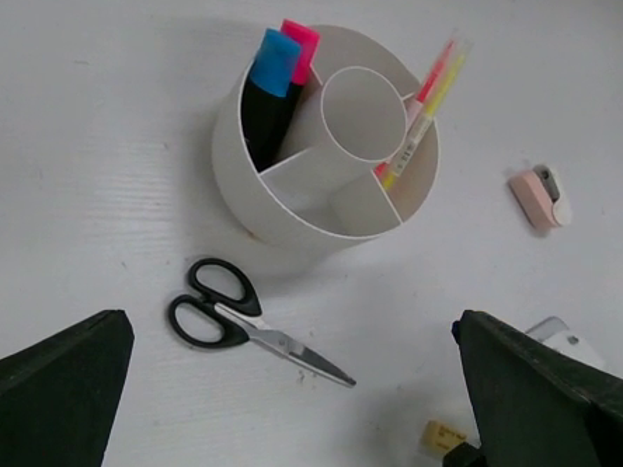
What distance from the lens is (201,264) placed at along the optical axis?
15.45 inches

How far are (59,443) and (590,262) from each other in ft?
1.890

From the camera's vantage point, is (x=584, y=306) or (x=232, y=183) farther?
(x=584, y=306)

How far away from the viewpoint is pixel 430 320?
0.472 m

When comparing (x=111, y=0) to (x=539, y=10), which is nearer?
(x=111, y=0)

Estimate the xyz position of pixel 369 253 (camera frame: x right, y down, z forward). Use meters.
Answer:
(0.049, 0.017, 0.461)

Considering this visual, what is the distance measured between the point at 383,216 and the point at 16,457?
0.305 m

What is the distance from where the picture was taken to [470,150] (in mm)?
531

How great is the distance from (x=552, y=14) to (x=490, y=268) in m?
0.316

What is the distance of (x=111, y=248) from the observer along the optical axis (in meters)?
0.375

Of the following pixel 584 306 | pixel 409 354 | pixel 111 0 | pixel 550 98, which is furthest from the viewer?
pixel 550 98

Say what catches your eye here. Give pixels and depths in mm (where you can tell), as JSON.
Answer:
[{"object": "blue-and-black", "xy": [272, 73], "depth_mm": 341}, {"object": "black-handled scissors", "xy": [240, 326], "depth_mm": 396}, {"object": "pinkish eraser", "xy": [542, 194], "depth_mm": 526}, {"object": "tan eraser", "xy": [441, 436], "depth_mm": 443}, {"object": "white tub", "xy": [284, 205]}]

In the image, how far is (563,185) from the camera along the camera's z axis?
0.576 m

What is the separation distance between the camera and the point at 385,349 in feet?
1.470

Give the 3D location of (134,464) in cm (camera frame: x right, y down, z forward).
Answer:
(-11.7, 15.2, 35.2)

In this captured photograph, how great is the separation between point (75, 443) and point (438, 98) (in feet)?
1.106

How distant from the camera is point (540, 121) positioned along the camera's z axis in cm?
58.0

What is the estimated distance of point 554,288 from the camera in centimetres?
54.3
